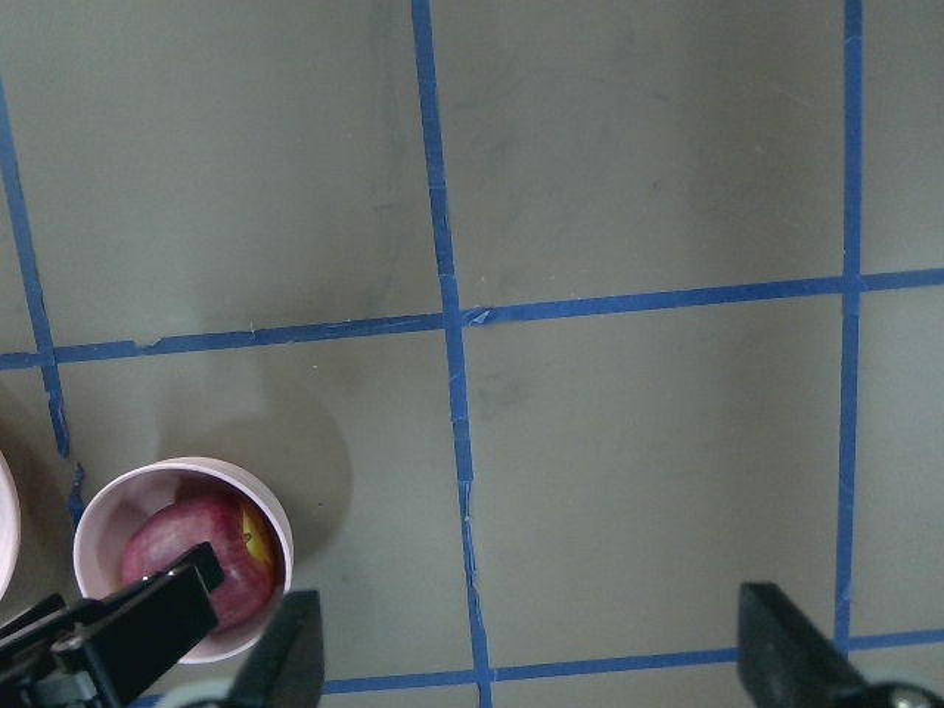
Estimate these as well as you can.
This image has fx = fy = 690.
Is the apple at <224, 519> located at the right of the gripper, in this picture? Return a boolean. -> False
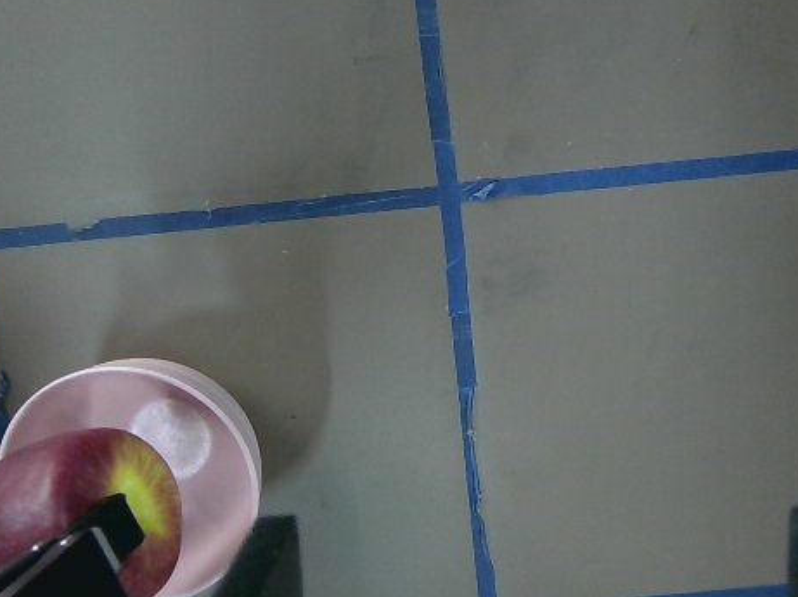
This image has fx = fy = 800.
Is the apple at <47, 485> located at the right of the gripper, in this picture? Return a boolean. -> False
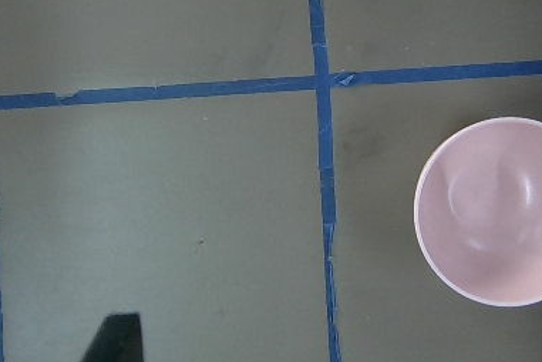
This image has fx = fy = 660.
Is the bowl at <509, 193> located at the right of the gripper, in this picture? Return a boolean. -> True
